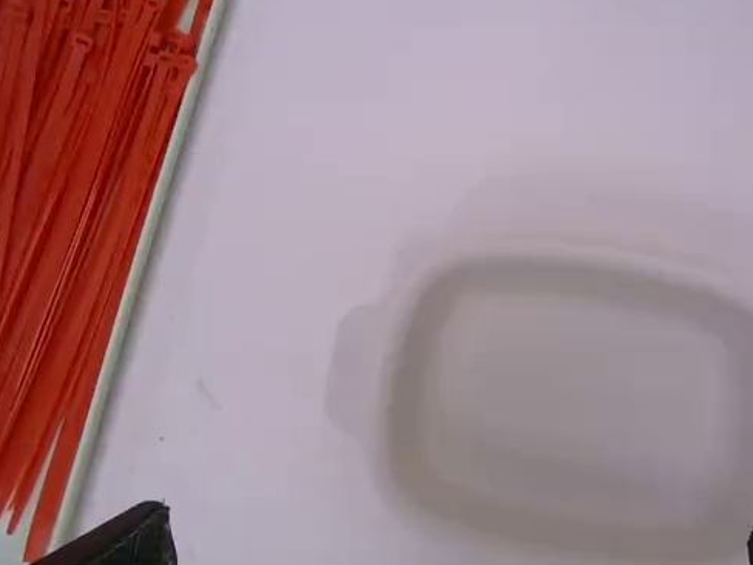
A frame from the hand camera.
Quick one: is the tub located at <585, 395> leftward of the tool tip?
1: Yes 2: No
2: No
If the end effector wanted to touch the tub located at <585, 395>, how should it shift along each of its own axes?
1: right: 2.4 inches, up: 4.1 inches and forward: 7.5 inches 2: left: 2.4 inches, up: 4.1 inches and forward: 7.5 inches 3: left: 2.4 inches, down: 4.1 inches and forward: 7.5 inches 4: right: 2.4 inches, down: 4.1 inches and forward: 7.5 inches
4: right: 2.4 inches, down: 4.1 inches and forward: 7.5 inches
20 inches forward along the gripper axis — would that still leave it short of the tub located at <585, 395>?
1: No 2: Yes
1: No
